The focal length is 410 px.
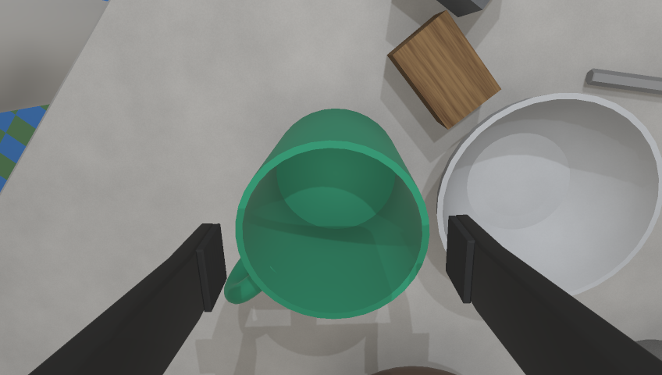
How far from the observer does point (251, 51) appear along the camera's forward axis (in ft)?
0.800

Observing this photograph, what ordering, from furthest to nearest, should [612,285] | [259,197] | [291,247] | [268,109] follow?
[612,285], [268,109], [291,247], [259,197]

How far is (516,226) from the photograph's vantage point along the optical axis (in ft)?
0.879

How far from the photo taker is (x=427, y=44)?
213 millimetres

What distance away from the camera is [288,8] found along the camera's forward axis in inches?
9.29

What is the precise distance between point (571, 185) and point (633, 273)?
85 mm

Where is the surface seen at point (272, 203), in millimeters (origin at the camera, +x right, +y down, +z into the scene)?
(-34, 9, 240)

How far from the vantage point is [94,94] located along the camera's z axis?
10.00 inches

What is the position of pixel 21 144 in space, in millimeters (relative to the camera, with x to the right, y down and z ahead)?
(-760, -106, 1019)

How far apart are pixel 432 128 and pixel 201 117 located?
14.3cm

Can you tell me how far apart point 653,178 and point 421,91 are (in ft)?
0.424

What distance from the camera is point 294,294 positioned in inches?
7.53

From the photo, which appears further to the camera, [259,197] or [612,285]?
[612,285]

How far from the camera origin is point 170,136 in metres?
0.261

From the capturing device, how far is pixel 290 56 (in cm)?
24.4

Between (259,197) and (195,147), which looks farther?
(195,147)

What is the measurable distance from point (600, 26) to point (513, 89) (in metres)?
0.056
